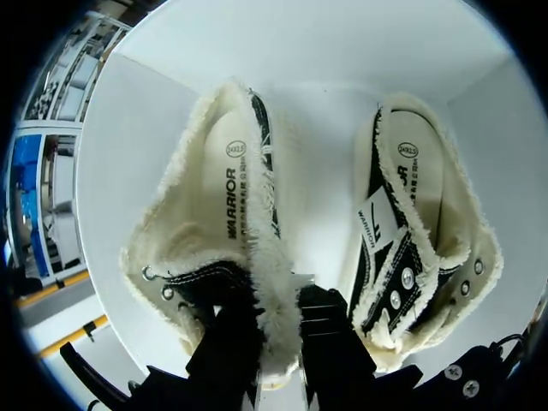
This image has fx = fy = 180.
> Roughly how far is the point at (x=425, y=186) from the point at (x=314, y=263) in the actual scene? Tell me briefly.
Looks like 12.1 cm.
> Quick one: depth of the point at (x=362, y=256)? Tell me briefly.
That's 12.6 cm.
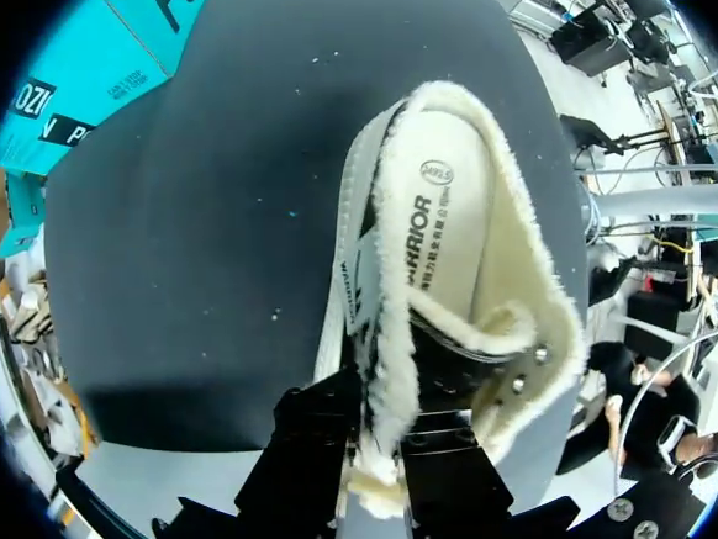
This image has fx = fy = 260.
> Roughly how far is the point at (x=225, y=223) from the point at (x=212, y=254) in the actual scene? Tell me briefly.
Looks like 2.5 cm.
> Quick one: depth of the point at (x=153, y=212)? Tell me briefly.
That's 16.2 cm.
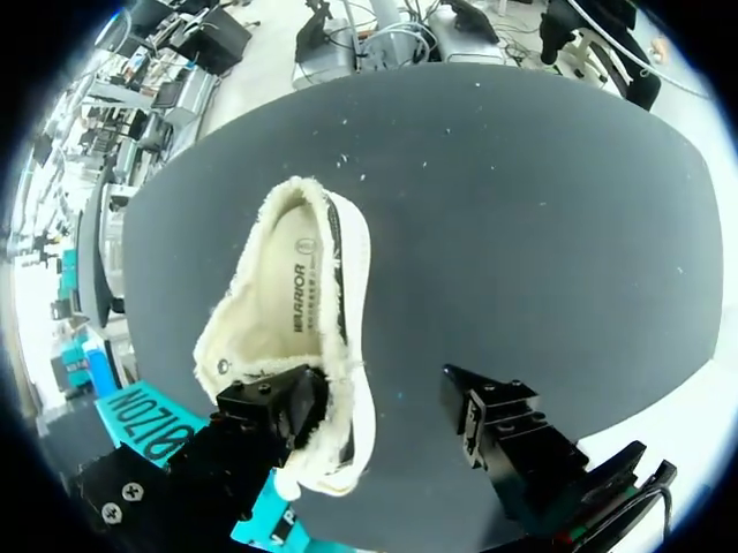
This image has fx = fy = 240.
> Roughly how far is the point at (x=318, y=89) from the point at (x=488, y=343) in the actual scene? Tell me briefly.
Looks like 27.7 cm.
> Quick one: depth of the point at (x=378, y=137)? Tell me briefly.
That's 17.3 cm.
